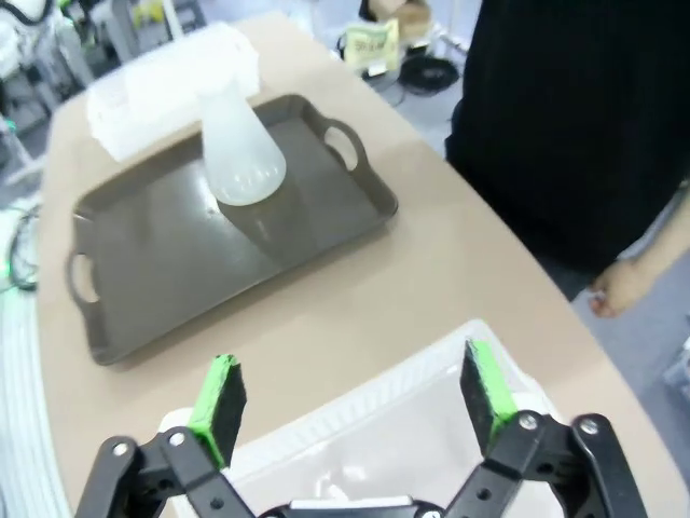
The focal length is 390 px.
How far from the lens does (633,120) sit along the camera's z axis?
0.981 ft

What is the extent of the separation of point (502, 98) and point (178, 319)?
457mm

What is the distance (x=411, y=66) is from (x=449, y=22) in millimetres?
545

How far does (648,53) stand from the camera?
24.5cm

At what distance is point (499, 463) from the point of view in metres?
0.073

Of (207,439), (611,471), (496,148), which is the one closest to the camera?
(611,471)

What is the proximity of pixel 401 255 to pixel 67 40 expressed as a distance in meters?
2.424

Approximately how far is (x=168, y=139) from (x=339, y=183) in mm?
305

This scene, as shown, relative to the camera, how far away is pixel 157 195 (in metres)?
0.494

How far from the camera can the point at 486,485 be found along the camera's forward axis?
6.7 centimetres

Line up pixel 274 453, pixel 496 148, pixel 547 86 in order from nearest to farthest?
pixel 274 453, pixel 547 86, pixel 496 148

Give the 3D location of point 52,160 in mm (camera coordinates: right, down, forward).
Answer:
(-570, -207, 586)

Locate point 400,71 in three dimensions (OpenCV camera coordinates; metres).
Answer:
(0.299, -1.076, 1.963)

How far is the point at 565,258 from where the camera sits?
1.636 feet

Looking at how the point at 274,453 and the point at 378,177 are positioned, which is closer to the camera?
the point at 274,453

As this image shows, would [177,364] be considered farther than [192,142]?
No

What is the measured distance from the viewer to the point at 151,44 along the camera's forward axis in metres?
2.639

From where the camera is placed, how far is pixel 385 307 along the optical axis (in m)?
0.395

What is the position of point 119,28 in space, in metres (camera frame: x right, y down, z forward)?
(-1.382, -1.449, 1.774)

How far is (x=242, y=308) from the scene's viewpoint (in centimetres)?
40.5

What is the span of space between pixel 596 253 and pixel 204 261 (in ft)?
1.654

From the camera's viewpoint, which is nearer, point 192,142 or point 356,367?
point 356,367

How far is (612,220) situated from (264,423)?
45.0 cm
